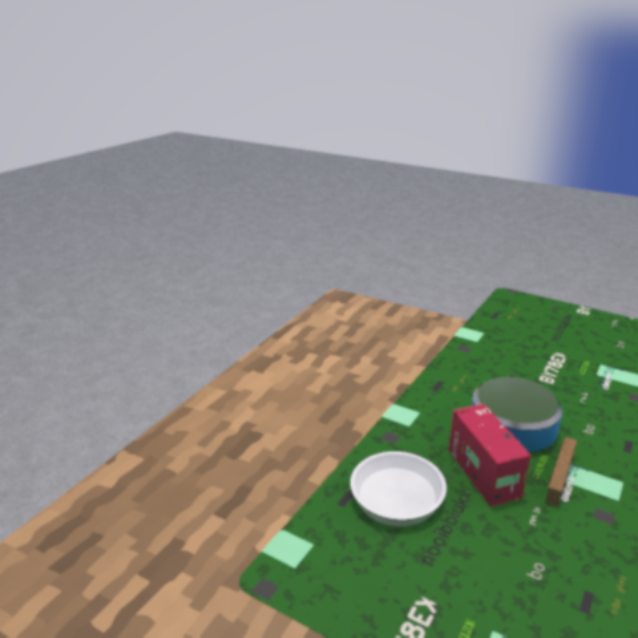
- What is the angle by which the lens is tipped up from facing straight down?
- ~62°
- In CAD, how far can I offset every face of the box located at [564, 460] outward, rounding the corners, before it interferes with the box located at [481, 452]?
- ~1.8 cm
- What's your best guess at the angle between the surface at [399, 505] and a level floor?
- ~0°
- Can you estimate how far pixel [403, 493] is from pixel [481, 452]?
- ~7.5 cm
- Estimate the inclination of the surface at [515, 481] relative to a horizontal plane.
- ~90°
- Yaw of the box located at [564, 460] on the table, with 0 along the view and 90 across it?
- ~30°
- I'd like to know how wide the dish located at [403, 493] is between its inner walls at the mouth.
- ~7.4 cm
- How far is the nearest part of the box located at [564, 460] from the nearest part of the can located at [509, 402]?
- ~1.0 cm
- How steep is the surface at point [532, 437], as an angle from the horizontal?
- ~90°
